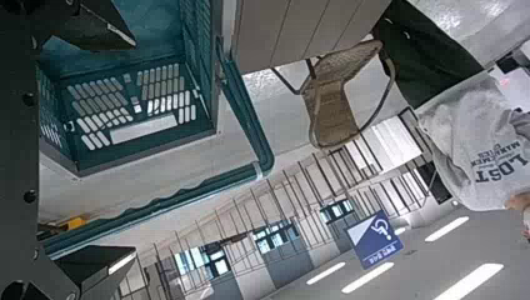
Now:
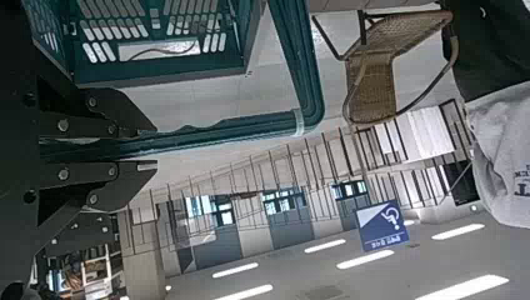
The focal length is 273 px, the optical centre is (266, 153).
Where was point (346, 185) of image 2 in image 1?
[333, 207]
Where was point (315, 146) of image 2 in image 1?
[294, 175]
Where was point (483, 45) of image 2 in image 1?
[414, 61]
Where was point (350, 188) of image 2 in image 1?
[337, 208]
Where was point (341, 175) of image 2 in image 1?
[325, 198]
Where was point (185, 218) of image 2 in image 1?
[177, 276]
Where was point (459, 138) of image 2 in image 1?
[423, 140]
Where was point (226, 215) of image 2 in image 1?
[220, 264]
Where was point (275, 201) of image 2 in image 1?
[267, 238]
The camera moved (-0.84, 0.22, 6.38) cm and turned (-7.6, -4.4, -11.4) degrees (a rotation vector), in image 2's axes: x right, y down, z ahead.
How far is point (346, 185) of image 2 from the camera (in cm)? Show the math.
Same point in image 1: (333, 207)
Lens distortion: small
Corrected for the turn = (333, 207) rotated by (7.6, 4.4, 11.4) degrees = (345, 185)
Shift in x = 345 - 346 = -1 px, too small to triangulate
Estimated depth: about 650.1 cm
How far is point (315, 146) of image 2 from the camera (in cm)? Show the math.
Same point in image 1: (294, 175)
Lens distortion: small
Corrected for the turn = (294, 175) rotated by (7.6, 4.4, 11.4) degrees = (314, 146)
Shift in x = 314 - 315 = -1 px, too small to triangulate
Estimated depth: about 444.7 cm
